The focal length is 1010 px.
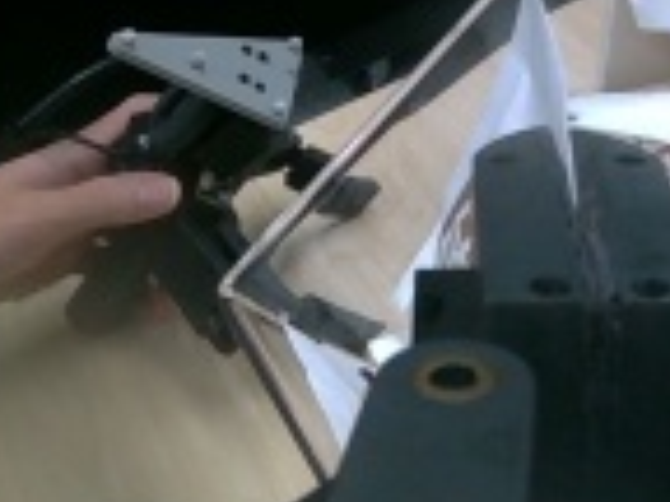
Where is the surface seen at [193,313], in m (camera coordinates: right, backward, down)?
(-0.057, -0.434, 0.025)

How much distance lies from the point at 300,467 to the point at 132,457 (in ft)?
0.245

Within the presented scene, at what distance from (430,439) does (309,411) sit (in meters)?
0.113

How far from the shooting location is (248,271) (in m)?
0.203

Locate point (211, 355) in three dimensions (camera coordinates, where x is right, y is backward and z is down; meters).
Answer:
(-0.054, -0.475, 0.046)

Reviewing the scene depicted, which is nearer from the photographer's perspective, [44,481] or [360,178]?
[360,178]

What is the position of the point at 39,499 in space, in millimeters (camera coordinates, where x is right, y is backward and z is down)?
(-118, -443, 100)

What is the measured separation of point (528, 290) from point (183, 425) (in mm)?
383

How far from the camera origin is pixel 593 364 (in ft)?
0.265

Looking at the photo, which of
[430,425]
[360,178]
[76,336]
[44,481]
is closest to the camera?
[430,425]

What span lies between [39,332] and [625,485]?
0.467 metres

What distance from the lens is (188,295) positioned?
0.432 meters

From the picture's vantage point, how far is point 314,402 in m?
0.183

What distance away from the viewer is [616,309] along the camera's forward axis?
3.09 inches

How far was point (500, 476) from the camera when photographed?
62 mm

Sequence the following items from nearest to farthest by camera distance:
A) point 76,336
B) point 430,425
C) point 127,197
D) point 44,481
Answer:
point 430,425 → point 127,197 → point 44,481 → point 76,336

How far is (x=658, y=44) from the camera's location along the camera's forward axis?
203mm

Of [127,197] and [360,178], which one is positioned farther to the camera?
[127,197]

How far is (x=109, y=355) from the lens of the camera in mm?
493

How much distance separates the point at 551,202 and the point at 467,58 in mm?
109

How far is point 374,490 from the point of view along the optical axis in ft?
0.203

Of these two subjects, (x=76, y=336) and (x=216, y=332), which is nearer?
(x=216, y=332)
